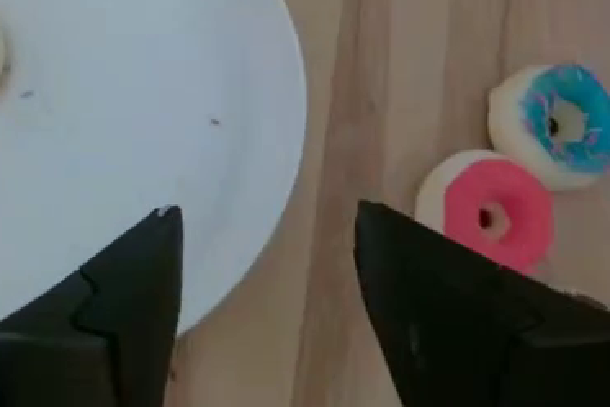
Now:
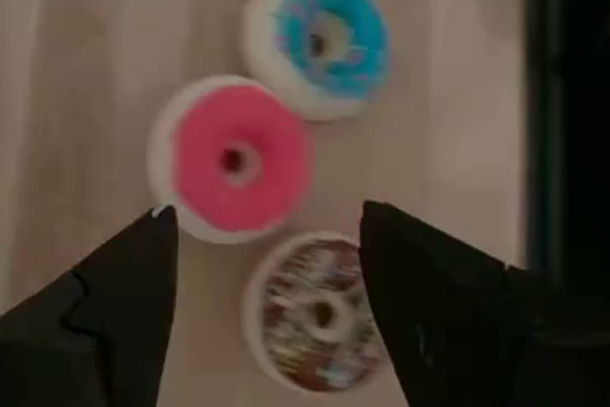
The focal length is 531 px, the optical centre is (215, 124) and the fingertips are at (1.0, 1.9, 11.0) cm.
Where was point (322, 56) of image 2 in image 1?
[559, 135]
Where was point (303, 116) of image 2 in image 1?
[546, 187]
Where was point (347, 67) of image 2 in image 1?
[584, 146]
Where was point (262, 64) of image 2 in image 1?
[509, 142]
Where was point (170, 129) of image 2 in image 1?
[440, 190]
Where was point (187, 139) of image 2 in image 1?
[453, 199]
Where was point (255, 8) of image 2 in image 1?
[501, 96]
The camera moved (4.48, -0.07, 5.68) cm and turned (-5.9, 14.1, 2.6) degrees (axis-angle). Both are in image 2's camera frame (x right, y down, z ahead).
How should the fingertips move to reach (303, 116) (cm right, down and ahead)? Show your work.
In image 1: (546, 187)
Lens distortion: small
Without the rotation = (546, 187) rotated by (5.9, -14.1, -2.6) degrees = (386, 117)
Parallax in x = 386 - 303 = 83 px
Pixels from centre = 386 - 215 = 171 px
Depth = (focal length * move right - pixels from centre * move ahead) / parallax = (531 * 4.48 - 171 * 5.68) / 83 = (2378.88 - 971.28) / 83 = 1407.6 / 83 = 17.0 cm
Right of the camera = (x - centre x) * depth / focal length = (303 - 215) * 17.0 / 531 = 2.8 cm
Down from the camera = (y - centre y) * depth / focal length = (116 - 124) * 17.0 / 531 = -0.3 cm
Offset = (right, down, depth) - fingertips = (2.8, -0.3, 17.0) - (1.0, 1.9, 11.0) = (1.8, -2.2, 6.0) cm
Between the fingers? no
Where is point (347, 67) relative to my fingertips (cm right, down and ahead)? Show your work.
In image 1: (584, 146)
Lens distortion: too large to triangulate
Depth: about 16.6 cm
Right of the camera = (x - centre x) * depth / focal length = (347 - 215) * 16.6 / 531 = 4.1 cm
Down from the camera = (y - centre y) * depth / focal length = (67 - 124) * 16.6 / 531 = -1.8 cm
Offset = (right, down, depth) - fingertips = (4.1, -1.8, 16.6) - (1.0, 1.9, 11.0) = (3.1, -3.7, 5.6) cm
Between the fingers? no
